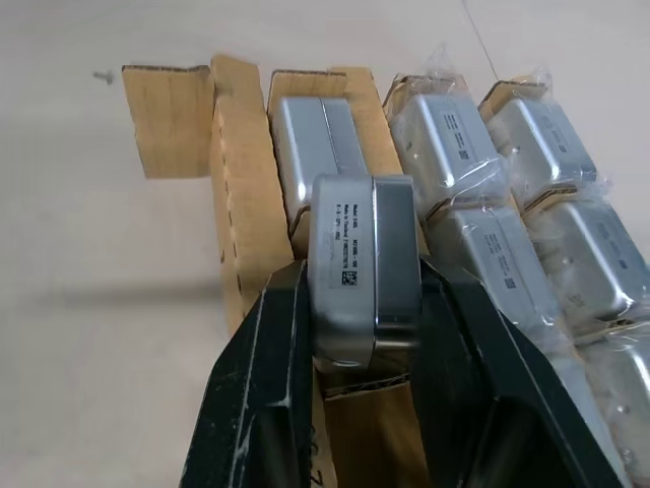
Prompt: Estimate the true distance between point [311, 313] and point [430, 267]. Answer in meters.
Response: Close to 0.027 m.

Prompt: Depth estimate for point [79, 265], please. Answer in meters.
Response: Looks like 0.138 m.

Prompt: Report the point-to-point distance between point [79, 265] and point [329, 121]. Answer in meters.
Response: ~0.098 m

